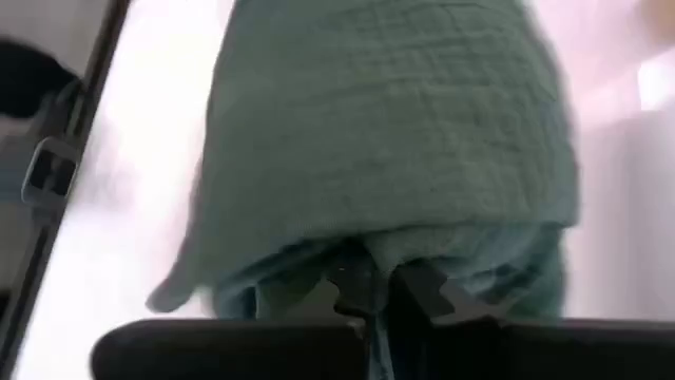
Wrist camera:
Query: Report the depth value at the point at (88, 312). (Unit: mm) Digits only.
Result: 256
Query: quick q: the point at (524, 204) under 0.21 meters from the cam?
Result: Yes.
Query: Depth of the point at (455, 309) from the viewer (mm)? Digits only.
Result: 61
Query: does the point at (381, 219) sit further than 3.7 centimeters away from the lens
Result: Yes.
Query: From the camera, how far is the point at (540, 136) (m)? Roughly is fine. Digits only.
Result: 0.10
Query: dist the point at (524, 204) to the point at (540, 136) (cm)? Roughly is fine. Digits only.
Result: 2
